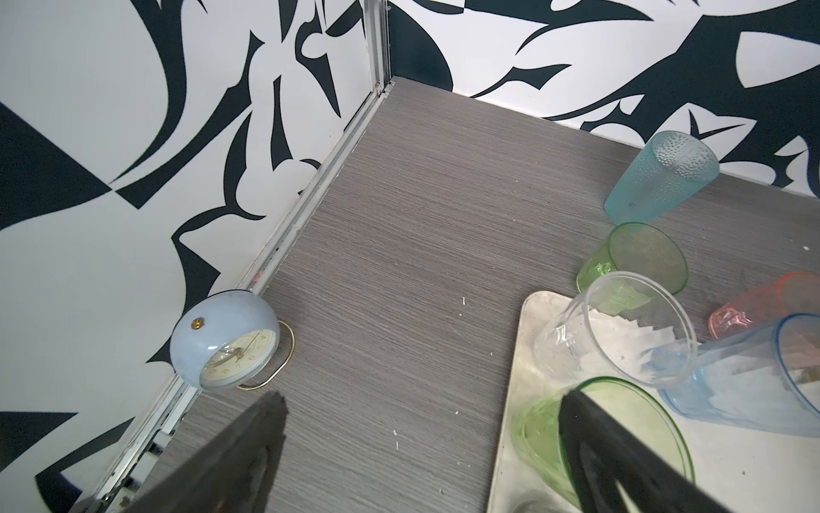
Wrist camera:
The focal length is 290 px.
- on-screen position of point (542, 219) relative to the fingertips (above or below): Above
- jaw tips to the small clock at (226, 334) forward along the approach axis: 13.0 centimetres
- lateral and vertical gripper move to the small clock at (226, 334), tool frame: Left by 16.9 centimetres, down by 9.0 centimetres
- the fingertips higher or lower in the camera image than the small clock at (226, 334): Lower
